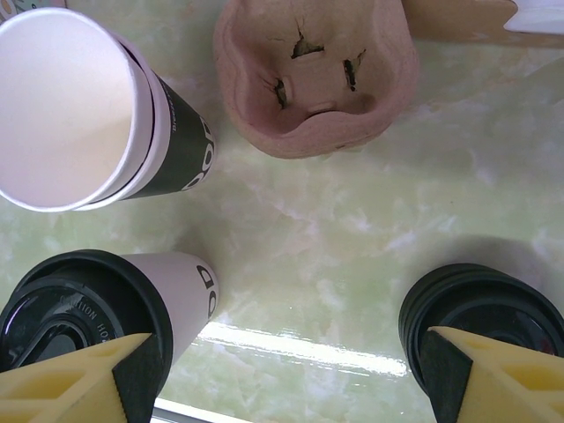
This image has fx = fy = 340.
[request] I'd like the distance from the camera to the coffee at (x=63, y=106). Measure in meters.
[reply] 0.172 meters or so.
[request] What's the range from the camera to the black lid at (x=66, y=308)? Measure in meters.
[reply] Its depth is about 0.153 meters.
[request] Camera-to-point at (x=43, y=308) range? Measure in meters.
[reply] 0.154 meters from the camera.
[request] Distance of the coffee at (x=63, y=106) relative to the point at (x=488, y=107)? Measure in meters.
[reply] Just about 0.259 meters.
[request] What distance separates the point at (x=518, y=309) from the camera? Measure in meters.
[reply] Its depth is about 0.186 meters.
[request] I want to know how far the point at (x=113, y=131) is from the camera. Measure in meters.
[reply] About 0.155 meters.
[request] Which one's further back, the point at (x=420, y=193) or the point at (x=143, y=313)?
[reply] The point at (x=420, y=193), by depth.
